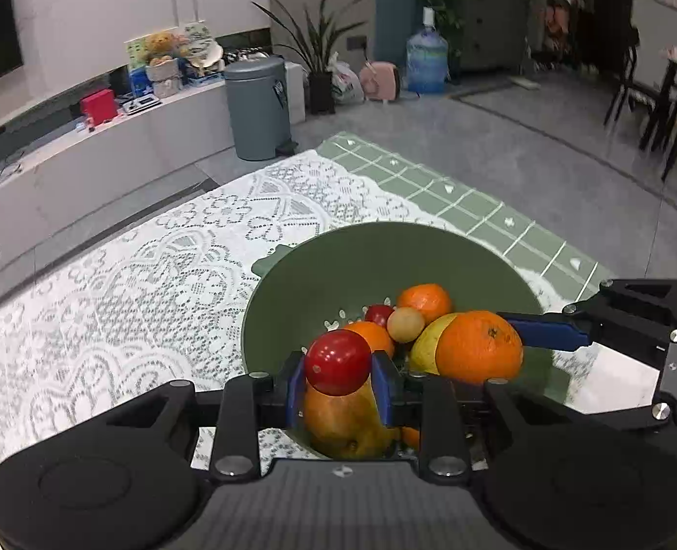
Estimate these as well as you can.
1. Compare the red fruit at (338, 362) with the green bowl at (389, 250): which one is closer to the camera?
red fruit
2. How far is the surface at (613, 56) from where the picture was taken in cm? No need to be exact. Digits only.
331
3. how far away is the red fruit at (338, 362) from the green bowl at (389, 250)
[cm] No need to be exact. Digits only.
17
